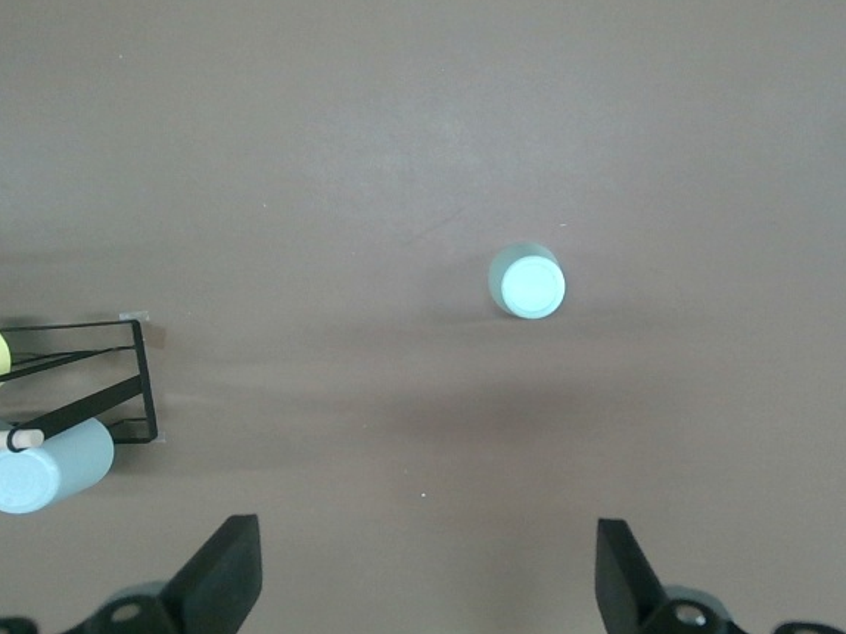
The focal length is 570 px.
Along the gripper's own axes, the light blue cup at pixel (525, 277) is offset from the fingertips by 6.0 cm right, 6.2 cm up and 34.3 cm forward.
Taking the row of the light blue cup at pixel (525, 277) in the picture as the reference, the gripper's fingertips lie below it.
